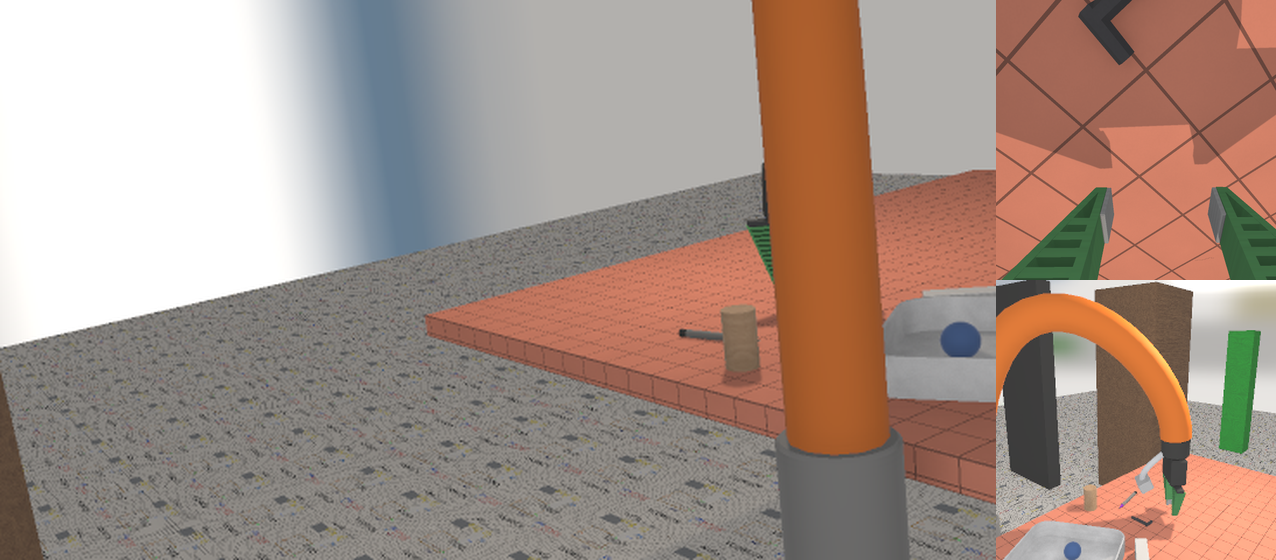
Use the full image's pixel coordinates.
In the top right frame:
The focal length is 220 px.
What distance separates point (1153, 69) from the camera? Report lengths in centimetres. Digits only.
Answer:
9.0
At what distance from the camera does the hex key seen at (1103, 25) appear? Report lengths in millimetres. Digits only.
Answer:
77
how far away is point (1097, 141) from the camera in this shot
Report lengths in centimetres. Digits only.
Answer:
10.6
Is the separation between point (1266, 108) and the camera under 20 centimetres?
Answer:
yes
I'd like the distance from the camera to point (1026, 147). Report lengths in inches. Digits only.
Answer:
4.2
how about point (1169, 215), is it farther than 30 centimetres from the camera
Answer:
no
